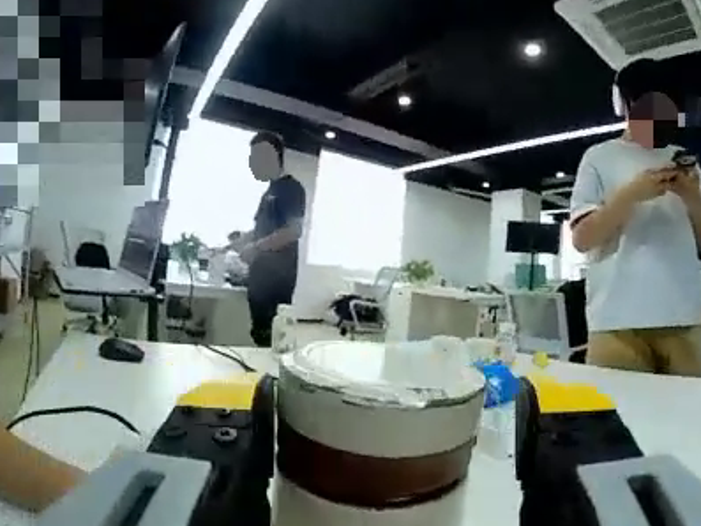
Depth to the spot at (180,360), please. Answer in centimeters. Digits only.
72.5
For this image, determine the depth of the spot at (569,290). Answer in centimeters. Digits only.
208.9
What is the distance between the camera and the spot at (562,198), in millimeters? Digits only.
5511
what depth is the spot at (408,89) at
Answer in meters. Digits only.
3.641
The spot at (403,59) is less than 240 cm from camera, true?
no
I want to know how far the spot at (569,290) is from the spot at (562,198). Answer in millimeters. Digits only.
4249
